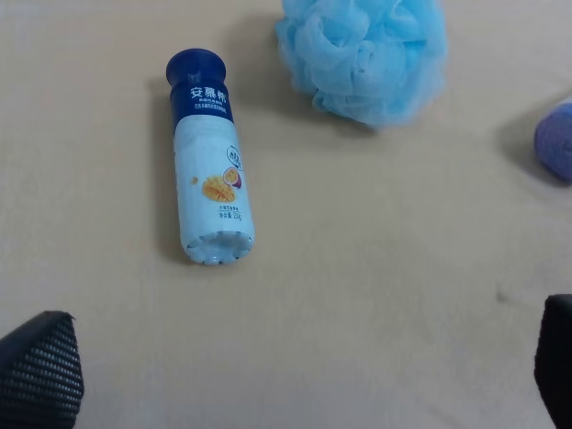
The distance between the lens and the slim navy-capped bottle at (x=211, y=162) is 15 inches.
By my estimate, the purple-ended cream roll at (x=564, y=144) is 17 inches from the camera.
Given point (x=113, y=344) and point (x=246, y=98), the farther one from the lens is point (x=246, y=98).
Point (x=429, y=368) is at a depth of 14 inches.
The z-distance from the camera to point (x=333, y=217) is 17 inches.
In camera coordinates, point (x=398, y=292) has a depth of 16 inches.
